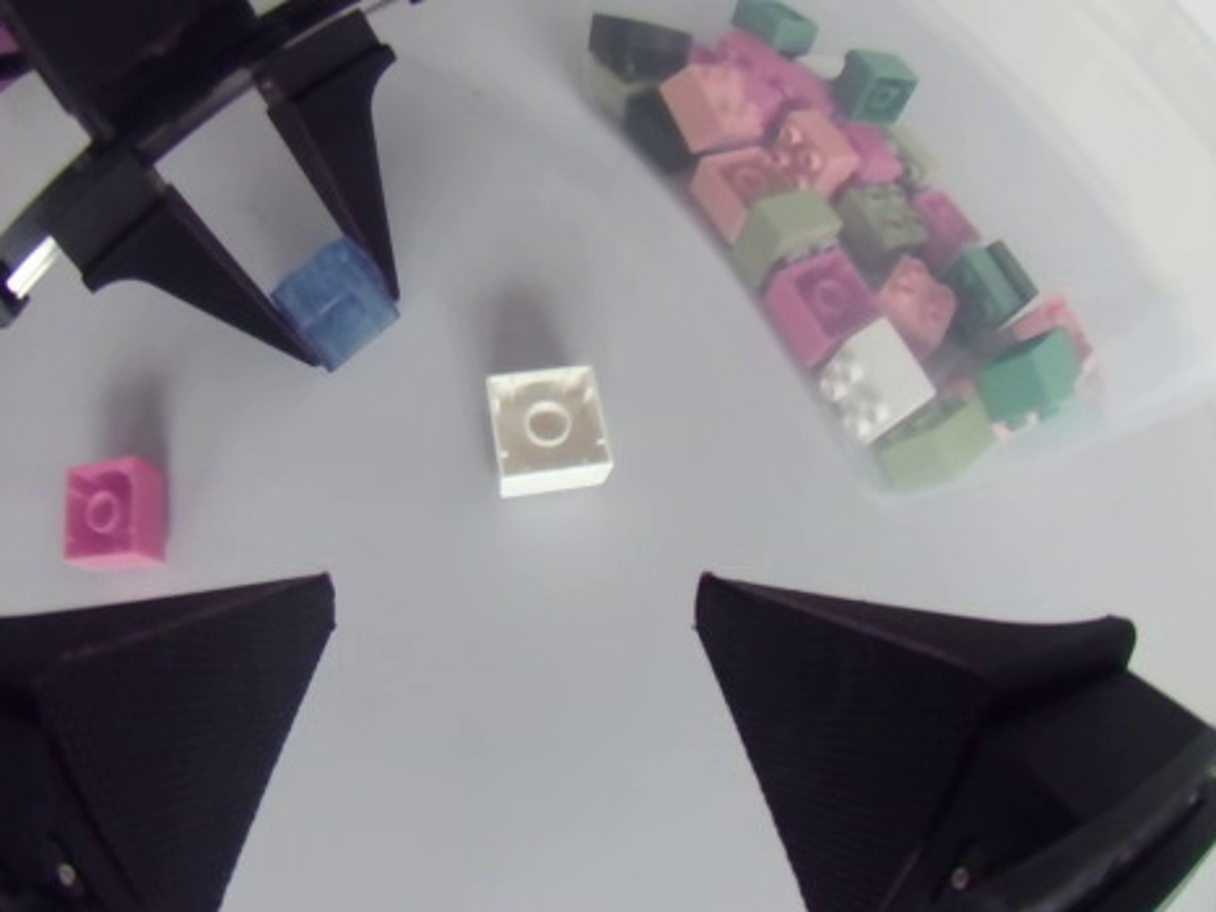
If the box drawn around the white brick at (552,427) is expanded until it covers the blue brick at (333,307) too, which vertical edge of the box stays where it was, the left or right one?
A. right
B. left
A
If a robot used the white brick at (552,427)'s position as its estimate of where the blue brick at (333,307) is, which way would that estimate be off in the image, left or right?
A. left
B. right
B
